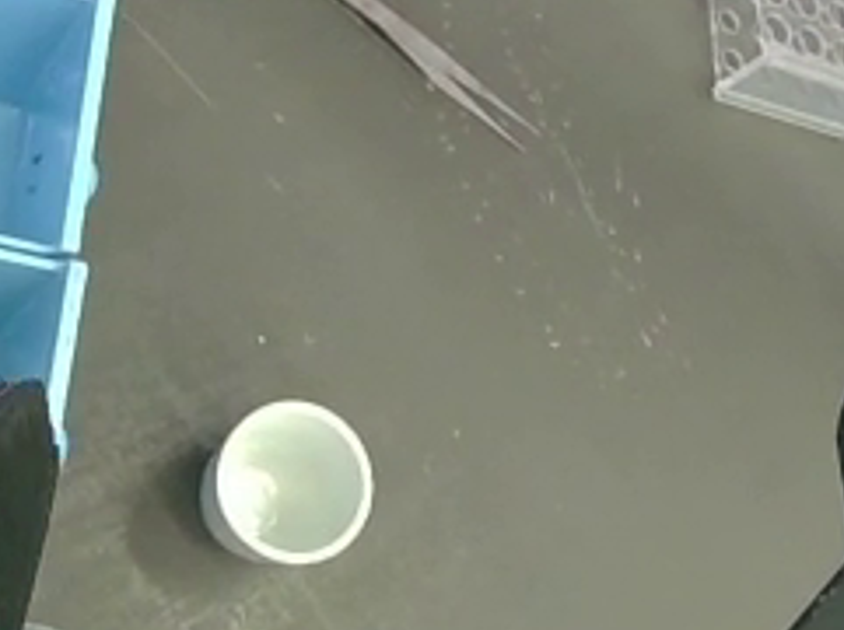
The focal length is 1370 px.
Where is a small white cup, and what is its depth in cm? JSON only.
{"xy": [292, 477], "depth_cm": 40.0}
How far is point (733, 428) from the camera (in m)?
0.514
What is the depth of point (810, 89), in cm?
57.0
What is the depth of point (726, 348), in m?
0.526
